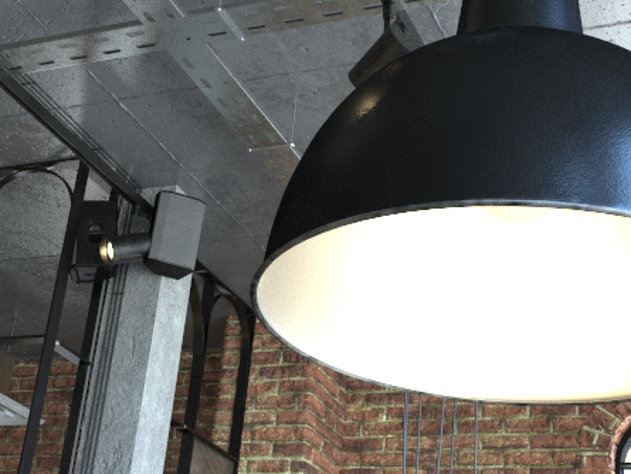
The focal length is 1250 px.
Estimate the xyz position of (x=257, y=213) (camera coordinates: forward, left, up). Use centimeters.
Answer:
(446, 21, 8)

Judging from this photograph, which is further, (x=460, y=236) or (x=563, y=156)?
(x=460, y=236)

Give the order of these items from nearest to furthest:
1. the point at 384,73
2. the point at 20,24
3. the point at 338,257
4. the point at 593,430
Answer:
the point at 384,73 → the point at 338,257 → the point at 20,24 → the point at 593,430

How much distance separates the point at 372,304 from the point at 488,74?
434mm

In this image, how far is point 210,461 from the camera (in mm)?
4886

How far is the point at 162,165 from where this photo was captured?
419 centimetres

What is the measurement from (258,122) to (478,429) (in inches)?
74.6

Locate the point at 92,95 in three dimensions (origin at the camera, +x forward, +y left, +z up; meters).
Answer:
(3.81, 0.69, 0.44)

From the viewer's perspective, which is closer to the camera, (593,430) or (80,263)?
(80,263)

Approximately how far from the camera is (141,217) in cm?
431

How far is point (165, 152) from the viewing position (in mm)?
4105

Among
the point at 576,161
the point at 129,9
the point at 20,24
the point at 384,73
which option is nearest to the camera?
the point at 576,161

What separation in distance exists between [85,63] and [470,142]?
2.46 meters

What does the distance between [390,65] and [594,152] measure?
0.25 meters

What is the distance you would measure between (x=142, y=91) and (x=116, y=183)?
357mm

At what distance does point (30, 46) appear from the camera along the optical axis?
3326 mm

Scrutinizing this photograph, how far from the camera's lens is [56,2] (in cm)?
337

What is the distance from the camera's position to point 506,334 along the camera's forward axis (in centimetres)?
152

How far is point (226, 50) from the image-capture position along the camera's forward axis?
138 inches

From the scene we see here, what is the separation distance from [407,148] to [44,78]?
2824 mm

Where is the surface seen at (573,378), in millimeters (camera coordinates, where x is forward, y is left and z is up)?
(1481, -300, -164)

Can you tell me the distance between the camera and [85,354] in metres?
4.15
